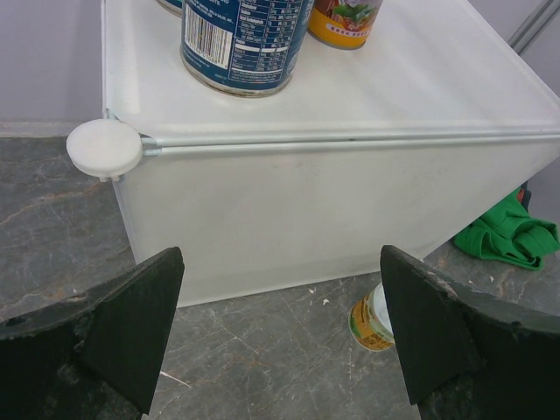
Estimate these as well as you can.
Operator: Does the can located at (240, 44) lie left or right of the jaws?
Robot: left
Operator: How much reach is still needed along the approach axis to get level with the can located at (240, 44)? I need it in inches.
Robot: 5.0 inches
